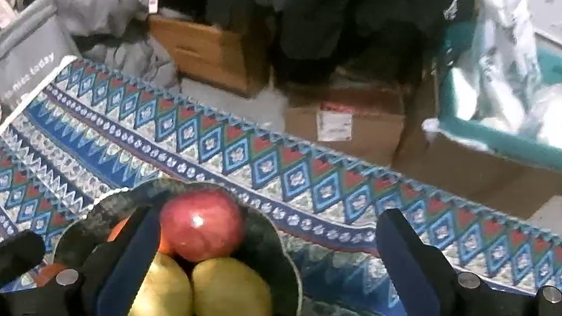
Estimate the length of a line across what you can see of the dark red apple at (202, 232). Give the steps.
True size ≈ 5.9 cm
Edges: (194, 189), (208, 259)
Apparent size = √((208 − 194)² + (259 − 189)²) = 71 px
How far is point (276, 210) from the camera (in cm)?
32.8
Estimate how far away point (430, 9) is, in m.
0.471
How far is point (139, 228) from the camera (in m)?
0.097
